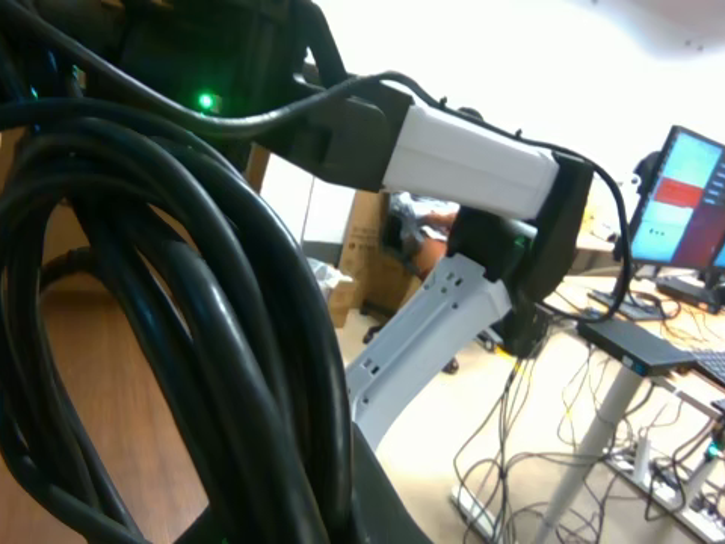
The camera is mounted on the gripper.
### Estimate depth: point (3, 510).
About 43.2 cm from the camera.

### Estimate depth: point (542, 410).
About 238.8 cm from the camera.

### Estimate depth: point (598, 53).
About 301.2 cm from the camera.

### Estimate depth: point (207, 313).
About 7.1 cm from the camera.

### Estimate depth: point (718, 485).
About 217.3 cm from the camera.

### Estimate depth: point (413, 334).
About 43.1 cm from the camera.

